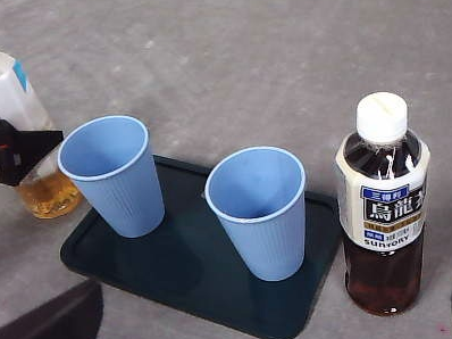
**Before grasping the tray at (x=167, y=263), does the gripper need to go left?
[A] Yes [B] No**
A

**How far must the jaws travel forward to reach the level of the tray at (x=167, y=263)?
[A] 60 centimeters [B] 33 centimeters**
B

